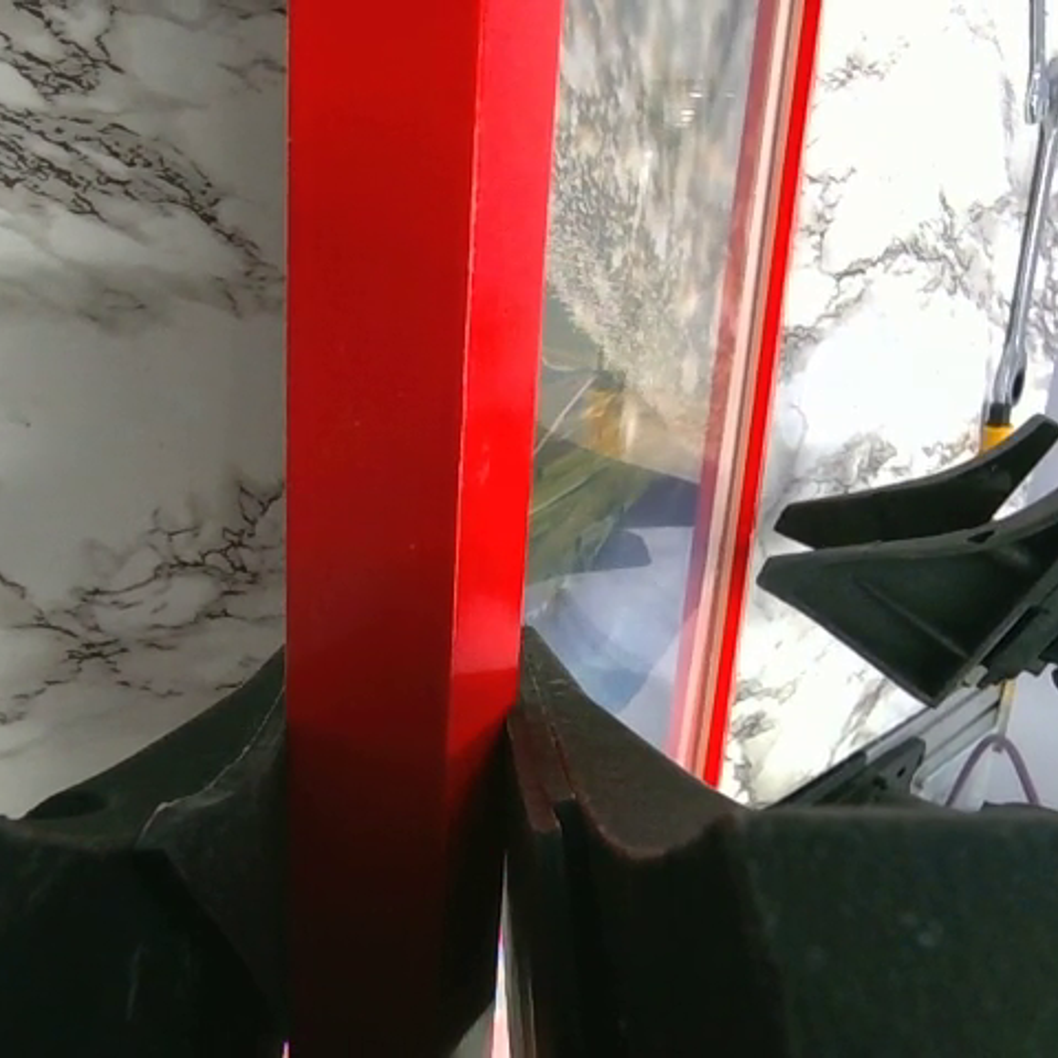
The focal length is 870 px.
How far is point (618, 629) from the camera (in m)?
0.351
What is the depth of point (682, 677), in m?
0.393
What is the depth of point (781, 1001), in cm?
3.4
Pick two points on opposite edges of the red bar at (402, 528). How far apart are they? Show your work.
Physical size ~ 2.6 cm
Endpoints: (290, 528), (526, 529)
Size in the image = sqrt((526 - 290)**2 + (529 - 528)**2) = 236 px
